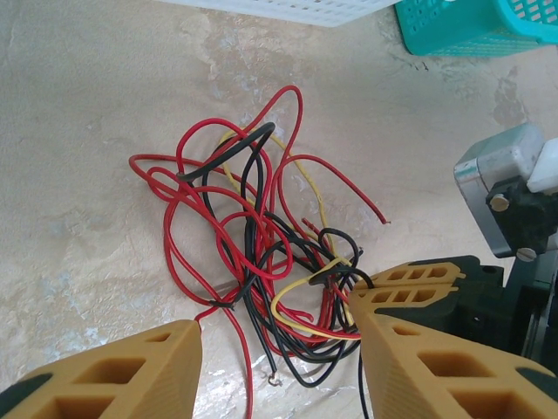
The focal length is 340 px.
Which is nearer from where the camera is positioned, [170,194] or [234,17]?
[170,194]

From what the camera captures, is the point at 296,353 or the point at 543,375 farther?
the point at 296,353

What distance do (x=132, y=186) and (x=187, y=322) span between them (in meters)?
0.14

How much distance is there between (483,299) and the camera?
0.14 m

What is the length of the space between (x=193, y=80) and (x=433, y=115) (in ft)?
0.86

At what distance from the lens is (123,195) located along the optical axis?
202 millimetres

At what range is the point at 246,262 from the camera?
0.21 metres

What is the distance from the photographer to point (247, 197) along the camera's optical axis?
0.24 metres

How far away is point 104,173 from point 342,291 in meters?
0.18

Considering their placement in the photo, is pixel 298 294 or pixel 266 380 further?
pixel 298 294

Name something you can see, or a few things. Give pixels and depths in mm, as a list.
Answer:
- knot (253, 236): 226 mm

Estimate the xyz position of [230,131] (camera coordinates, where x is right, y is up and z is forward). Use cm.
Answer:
(-3.2, 5.4, 24.2)

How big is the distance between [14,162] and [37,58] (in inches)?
2.41

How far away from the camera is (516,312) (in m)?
0.14

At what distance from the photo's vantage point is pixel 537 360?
0.399 ft

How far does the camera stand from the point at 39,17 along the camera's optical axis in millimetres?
192

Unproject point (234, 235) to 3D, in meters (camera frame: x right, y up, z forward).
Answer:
(-0.028, -0.019, 0.233)

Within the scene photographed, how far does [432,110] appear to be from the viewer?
36.4cm
